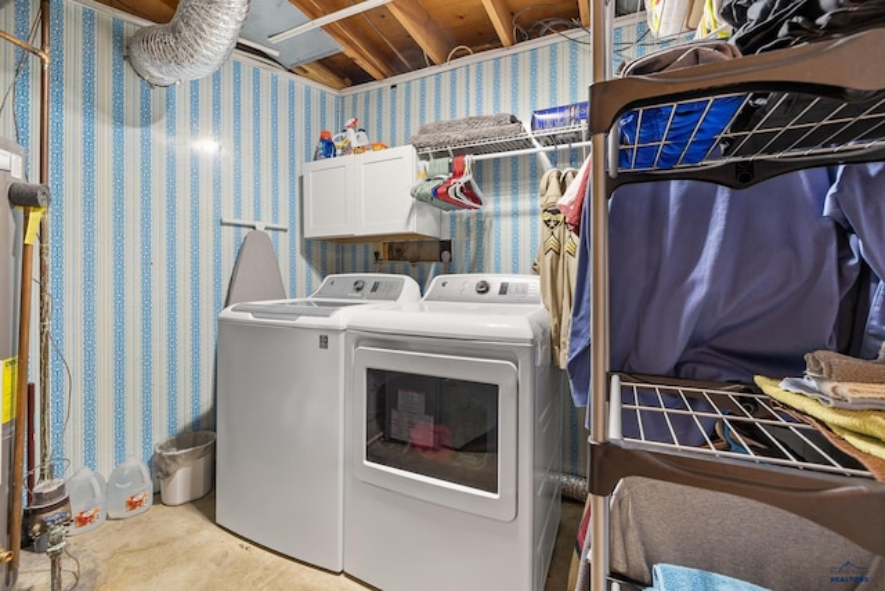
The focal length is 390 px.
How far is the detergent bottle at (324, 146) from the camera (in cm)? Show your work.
Edges: (325, 129), (325, 158)
Physical size ~ 19.1 cm
Size in the image = 158 - 129 = 29 px
Depth = focal length * physical size / size in the image = 390 * 19.1 / 29 = 256.9 cm
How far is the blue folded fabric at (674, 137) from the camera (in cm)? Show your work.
Edges: (618, 124), (741, 105)
Physical size ~ 21.1 cm
Size in the image = sqrt((741 - 618)**2 + (124 - 105)**2) = 124 px
Depth = focal length * physical size / size in the image = 390 * 21.1 / 124 = 66.4 cm
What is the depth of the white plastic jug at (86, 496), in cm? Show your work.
Edges: (84, 466), (88, 531)
Physical size ~ 29.3 cm
Size in the image = sqrt((88 - 84)**2 + (531 - 466)**2) = 65 px
Depth = focal length * physical size / size in the image = 390 * 29.3 / 65 = 175.8 cm
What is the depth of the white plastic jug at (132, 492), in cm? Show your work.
Edges: (129, 457), (129, 517)
Physical size ~ 29.1 cm
Size in the image = 517 - 457 = 60 px
Depth = focal length * physical size / size in the image = 390 * 29.1 / 60 = 189.2 cm
